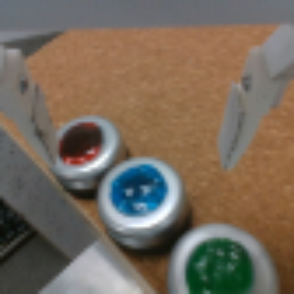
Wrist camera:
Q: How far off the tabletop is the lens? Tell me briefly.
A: The camera is at 27.1cm.
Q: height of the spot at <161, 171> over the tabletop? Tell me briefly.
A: It's 3.9cm up.
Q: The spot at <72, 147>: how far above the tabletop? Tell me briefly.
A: Its height is 4.3cm.
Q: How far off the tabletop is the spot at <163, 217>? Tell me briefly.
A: It's 3.8cm up.
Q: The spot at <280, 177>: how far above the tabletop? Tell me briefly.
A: Its height is 0.0cm.
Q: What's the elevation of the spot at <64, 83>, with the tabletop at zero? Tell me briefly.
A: It's 0.0cm up.
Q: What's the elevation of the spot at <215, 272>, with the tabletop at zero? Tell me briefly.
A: It's 4.6cm up.
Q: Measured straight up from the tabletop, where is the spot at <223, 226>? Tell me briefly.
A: It's 3.3cm up.
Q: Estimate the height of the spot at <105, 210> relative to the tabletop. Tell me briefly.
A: It's 4.2cm up.
